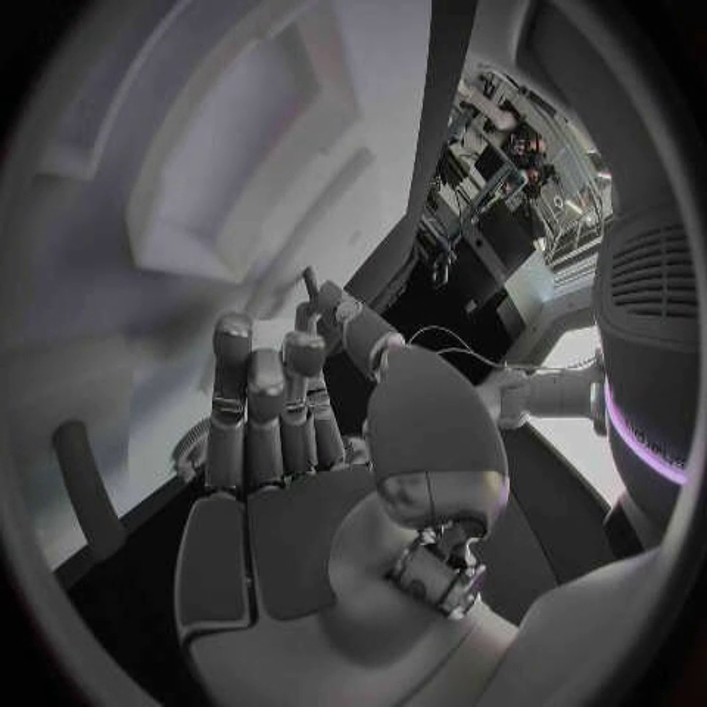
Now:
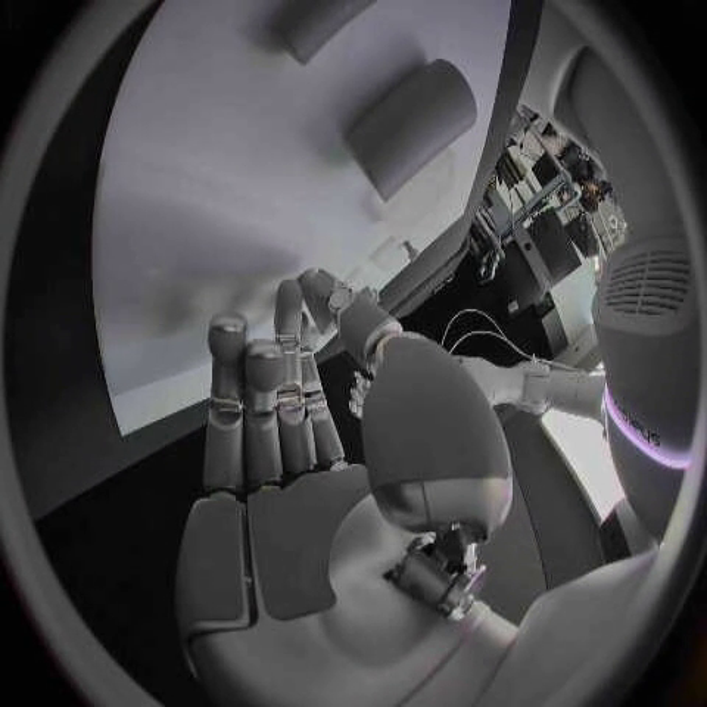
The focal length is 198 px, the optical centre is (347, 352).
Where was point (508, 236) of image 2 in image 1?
[458, 236]
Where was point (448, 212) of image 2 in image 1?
[382, 210]
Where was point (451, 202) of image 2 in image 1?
[382, 191]
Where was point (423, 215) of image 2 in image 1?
[330, 218]
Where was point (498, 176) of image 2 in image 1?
[442, 177]
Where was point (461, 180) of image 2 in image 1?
[393, 144]
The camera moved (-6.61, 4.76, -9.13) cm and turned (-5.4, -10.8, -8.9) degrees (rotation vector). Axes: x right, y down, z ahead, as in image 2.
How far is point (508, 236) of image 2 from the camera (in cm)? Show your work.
Match in image 1: (458, 236)
Lens distortion: too large to triangulate
Depth by eye ≈ 88.8 cm
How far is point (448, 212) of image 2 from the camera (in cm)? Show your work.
Match in image 1: (382, 210)
Lens distortion: too large to triangulate
Depth by eye ≈ 24.1 cm
